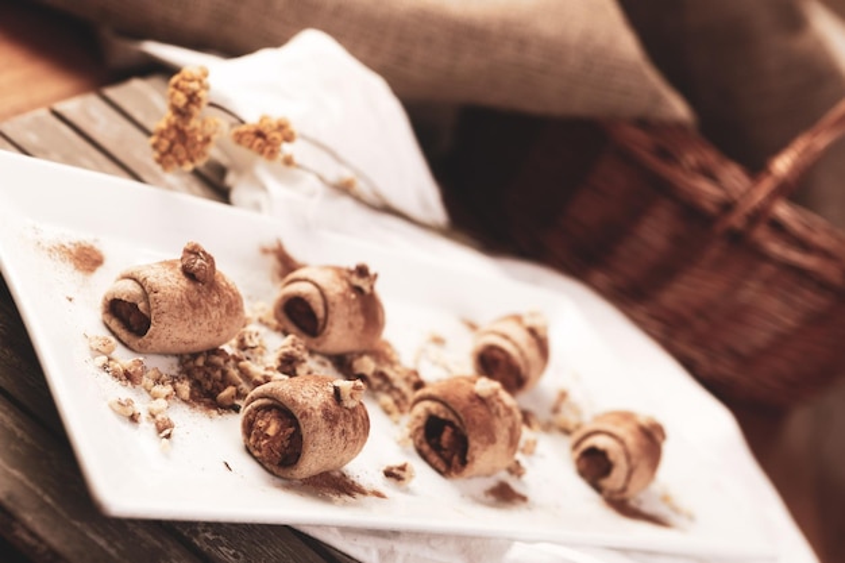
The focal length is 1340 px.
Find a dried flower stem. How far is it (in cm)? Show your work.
Pixel: (343, 182)
Edge pixels: (211, 101), (429, 226)
Size in pixels = sqrt((429 - 211)^2 + (226 - 101)^2) = 251 px
Real size: about 12.8 cm
Depth = focal length * real size / size in pixels = 1340 * 12.8 / 251 = 68.3 cm
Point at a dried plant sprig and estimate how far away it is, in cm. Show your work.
Pixel: (258, 137)
Edge pixels: (166, 112), (439, 231)
Size in pixels = sqrt((439 - 166)^2 + (231 - 112)^2) = 298 px
Real size: about 13.0 cm
Depth = focal length * real size / size in pixels = 1340 * 13.0 / 298 = 58.5 cm
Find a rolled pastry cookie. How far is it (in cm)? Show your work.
Pixel: (174, 305)
Edge pixels: (101, 311), (242, 300)
Size in pixels = sqrt((242 - 101)^2 + (311 - 300)^2) = 141 px
Real size: about 5.3 cm
Depth = focal length * real size / size in pixels = 1340 * 5.3 / 141 = 50.4 cm
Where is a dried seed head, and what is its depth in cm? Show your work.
Pixel: (182, 142)
Edge pixels: (153, 151), (219, 130)
Size in pixels = sqrt((219 - 153)^2 + (151 - 130)^2) = 69 px
Real size: about 3.0 cm
Depth = focal length * real size / size in pixels = 1340 * 3.0 / 69 = 58.3 cm
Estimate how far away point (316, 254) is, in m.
0.61
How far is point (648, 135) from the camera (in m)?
0.82
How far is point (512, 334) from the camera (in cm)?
61.5
